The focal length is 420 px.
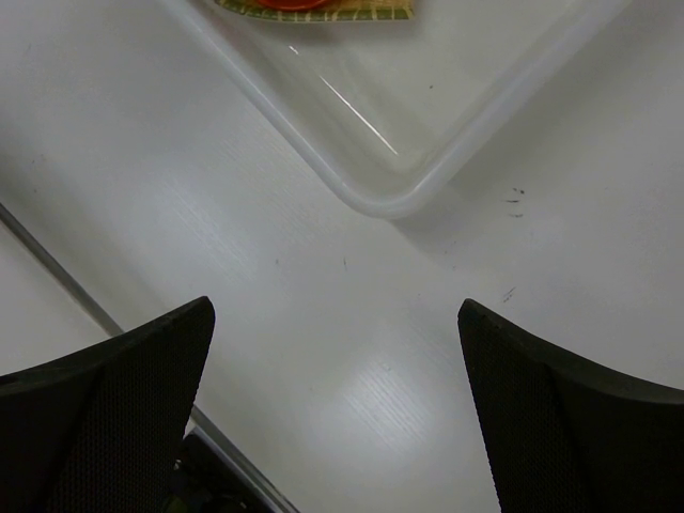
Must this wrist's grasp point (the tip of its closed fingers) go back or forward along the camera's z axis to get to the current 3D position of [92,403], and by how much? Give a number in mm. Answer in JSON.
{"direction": "back", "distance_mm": 69}

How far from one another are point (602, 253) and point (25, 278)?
2.061ft

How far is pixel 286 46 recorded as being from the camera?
40.5 cm

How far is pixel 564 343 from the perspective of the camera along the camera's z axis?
39.4 centimetres

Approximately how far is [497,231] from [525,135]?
91 millimetres

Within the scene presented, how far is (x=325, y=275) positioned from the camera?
1.415ft

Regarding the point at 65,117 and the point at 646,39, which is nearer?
the point at 646,39

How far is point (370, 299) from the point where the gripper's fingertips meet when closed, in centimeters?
27.9

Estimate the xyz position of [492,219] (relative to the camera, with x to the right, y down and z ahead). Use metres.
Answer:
(0.132, -0.032, 0.394)

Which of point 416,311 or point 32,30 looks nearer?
point 416,311

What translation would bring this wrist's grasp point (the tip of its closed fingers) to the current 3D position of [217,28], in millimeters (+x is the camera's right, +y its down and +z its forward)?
(-92, -183, 154)

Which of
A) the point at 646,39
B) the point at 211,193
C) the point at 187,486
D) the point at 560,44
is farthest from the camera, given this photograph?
the point at 187,486

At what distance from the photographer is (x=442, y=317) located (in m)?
0.413

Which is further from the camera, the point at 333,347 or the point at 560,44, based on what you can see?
the point at 333,347

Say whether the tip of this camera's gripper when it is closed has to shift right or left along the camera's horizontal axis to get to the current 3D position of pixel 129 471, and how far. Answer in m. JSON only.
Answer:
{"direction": "left", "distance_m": 0.044}

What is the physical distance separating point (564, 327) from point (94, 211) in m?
0.514

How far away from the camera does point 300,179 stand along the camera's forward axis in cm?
42.4

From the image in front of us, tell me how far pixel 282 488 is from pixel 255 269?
0.251m

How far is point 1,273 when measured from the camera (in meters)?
0.500

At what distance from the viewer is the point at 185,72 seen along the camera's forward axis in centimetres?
43.3

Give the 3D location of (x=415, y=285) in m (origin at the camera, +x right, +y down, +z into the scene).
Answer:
(0.063, 0.032, 0.415)

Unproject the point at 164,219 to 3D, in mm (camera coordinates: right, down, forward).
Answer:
(-206, -37, 458)

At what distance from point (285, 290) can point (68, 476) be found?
0.367 metres

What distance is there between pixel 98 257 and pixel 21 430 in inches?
18.96

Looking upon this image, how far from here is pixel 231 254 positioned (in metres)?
0.448

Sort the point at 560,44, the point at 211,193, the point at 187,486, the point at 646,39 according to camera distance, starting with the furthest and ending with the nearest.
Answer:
1. the point at 187,486
2. the point at 211,193
3. the point at 646,39
4. the point at 560,44

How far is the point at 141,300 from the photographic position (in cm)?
47.6
